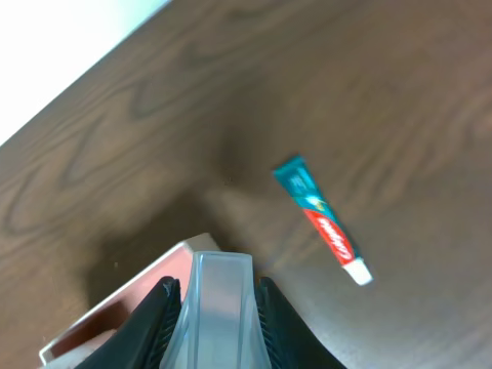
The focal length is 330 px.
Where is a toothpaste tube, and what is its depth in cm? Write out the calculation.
Position in the image: (292, 175)
Edge pixels: (286, 163), (366, 283)
Size in the image = sqrt((366 - 286)**2 + (283 - 163)**2) = 144 px
Actual size ~ 15.1 cm
Distance from the camera = focal length * actual size / size in the image = 330 * 15.1 / 144 = 34.6 cm
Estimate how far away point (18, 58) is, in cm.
34.3
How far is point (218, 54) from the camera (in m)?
0.401
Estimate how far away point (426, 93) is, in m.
0.348
